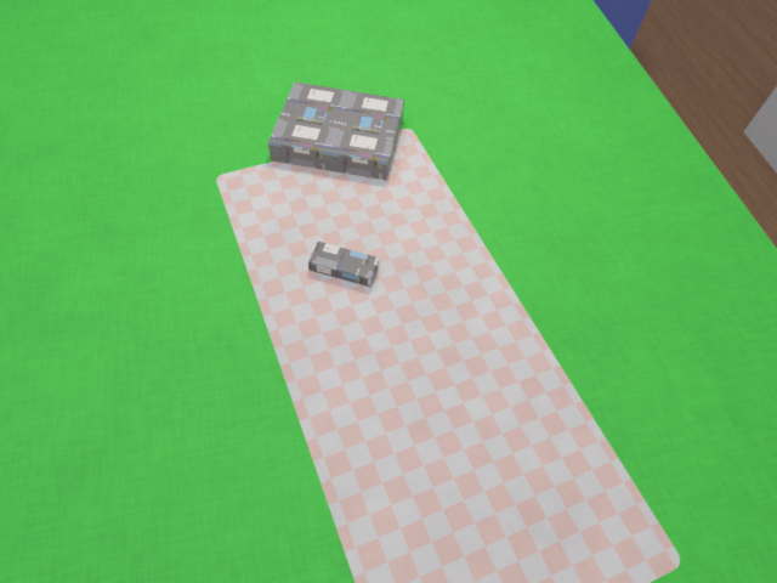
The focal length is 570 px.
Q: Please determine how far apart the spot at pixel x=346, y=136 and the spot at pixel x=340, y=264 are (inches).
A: 6.3 inches
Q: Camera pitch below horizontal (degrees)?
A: 57°
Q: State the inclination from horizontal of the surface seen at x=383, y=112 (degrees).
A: 0°
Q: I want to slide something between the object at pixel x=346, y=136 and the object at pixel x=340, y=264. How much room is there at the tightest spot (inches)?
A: 4.2 inches
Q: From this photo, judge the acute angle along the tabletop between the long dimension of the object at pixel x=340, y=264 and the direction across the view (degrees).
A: 17°
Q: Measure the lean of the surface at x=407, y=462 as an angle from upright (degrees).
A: 90°
